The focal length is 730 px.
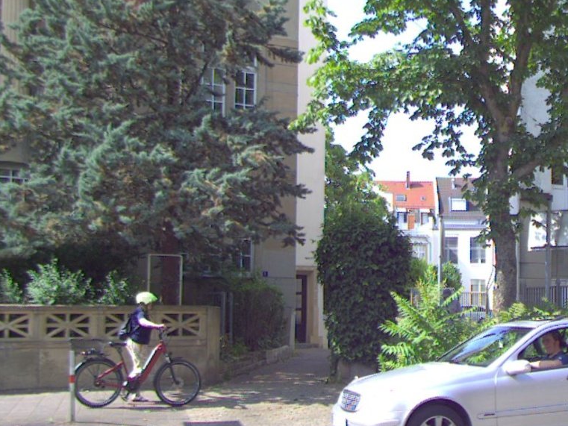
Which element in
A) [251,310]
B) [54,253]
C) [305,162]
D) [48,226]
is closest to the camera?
[48,226]

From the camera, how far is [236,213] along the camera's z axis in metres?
13.1

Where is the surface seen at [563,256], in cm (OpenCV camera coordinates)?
(924, 131, 2322)

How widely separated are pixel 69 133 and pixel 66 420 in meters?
5.71

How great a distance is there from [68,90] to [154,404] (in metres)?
5.16

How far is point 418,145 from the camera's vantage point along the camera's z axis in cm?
1427

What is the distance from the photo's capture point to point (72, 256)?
15867 mm

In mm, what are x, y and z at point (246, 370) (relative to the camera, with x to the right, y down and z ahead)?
(-762, 3214, 15779)

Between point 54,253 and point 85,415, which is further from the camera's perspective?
point 54,253

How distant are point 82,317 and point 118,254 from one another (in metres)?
3.48

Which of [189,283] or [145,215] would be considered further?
[189,283]

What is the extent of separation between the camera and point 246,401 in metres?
11.7

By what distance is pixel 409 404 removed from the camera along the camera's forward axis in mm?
6692

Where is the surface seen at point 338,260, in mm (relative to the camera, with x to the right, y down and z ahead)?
(1069, 874, 14270)

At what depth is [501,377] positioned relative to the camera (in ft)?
22.9

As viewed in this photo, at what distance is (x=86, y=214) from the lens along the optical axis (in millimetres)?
12559

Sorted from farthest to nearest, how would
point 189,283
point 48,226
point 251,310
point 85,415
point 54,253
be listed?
point 189,283
point 251,310
point 54,253
point 48,226
point 85,415

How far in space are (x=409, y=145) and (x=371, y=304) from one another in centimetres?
309

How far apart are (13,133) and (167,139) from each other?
9.37 ft

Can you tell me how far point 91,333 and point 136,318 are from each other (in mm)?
2266

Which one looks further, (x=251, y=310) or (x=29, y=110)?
(x=251, y=310)

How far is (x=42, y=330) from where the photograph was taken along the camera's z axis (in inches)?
528

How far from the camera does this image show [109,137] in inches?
480
